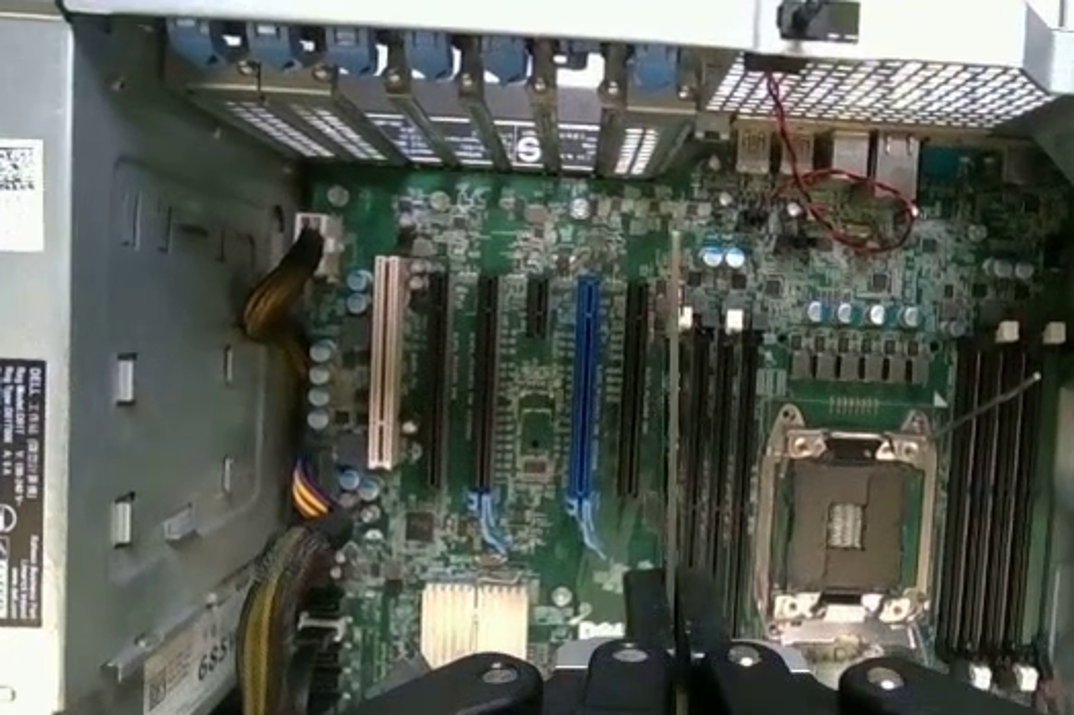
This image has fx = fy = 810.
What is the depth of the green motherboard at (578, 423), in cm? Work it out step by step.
Physical span: about 27.8 cm
Edge pixels: (303, 435), (952, 409)
Span in the image = sqrt((952 - 303)^2 + (435 - 409)^2) = 650 px
Distance = focal length * physical span / span in the image = 810 * 27.8 / 650 = 34.6 cm
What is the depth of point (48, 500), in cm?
19.2
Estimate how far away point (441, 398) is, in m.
0.334
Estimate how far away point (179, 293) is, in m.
0.244
